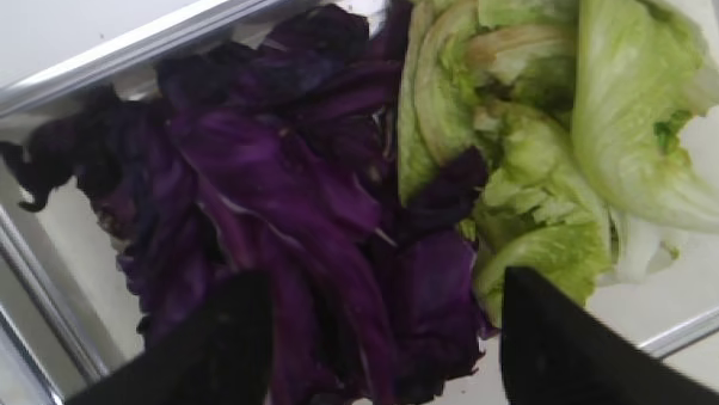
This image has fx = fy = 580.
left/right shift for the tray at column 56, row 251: Left 10.2 centimetres
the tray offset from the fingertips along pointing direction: 6.1 centimetres
